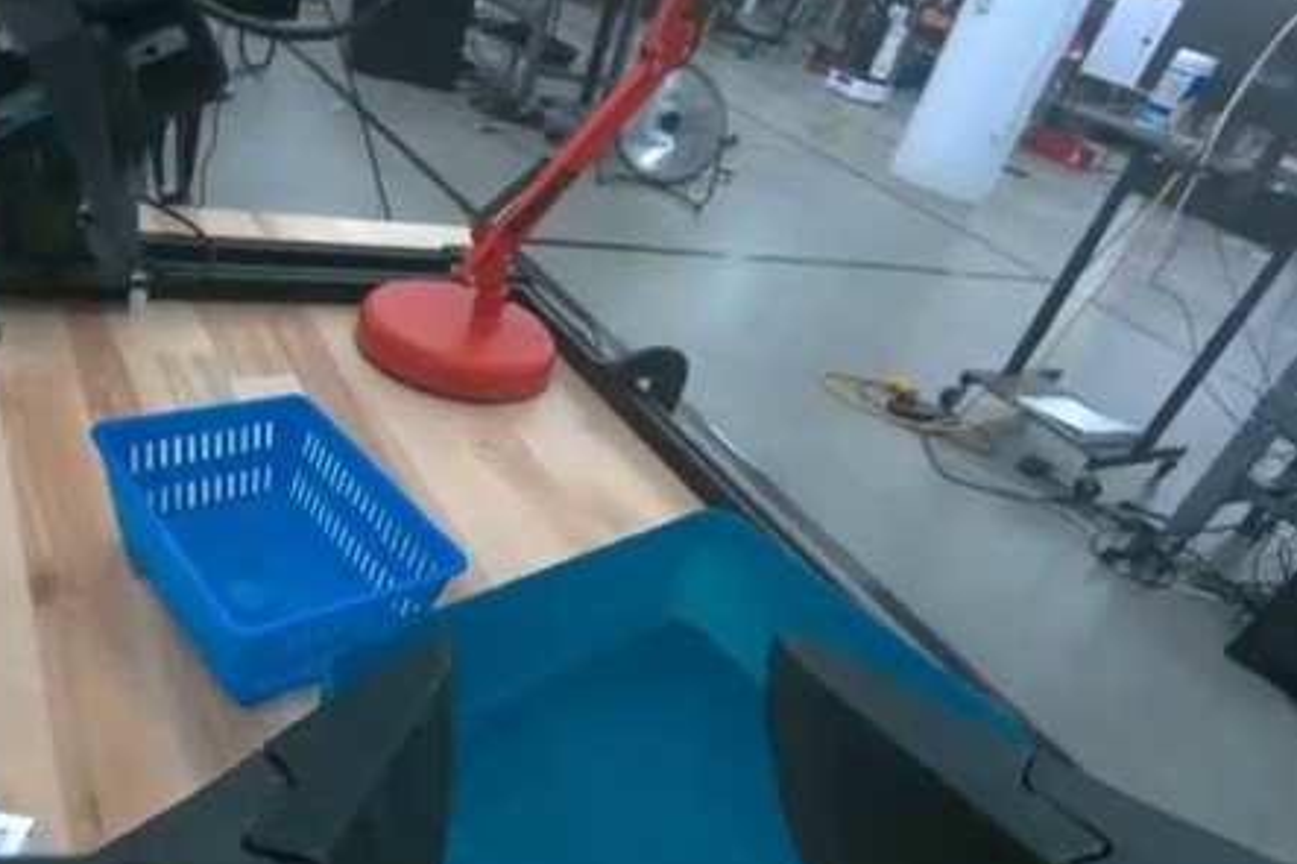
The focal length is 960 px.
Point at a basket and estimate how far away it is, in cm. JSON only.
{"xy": [291, 555], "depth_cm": 48.2}
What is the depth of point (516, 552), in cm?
53.7
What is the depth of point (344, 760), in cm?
7.3
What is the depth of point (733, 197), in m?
4.408
